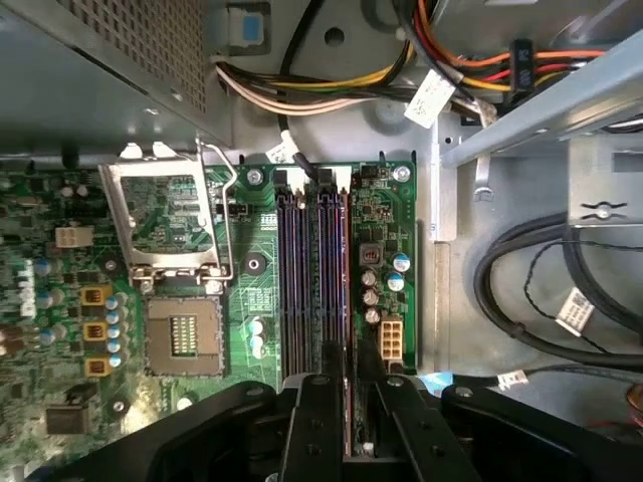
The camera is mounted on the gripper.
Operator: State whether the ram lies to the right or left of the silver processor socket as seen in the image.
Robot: right
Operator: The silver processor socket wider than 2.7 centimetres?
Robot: yes
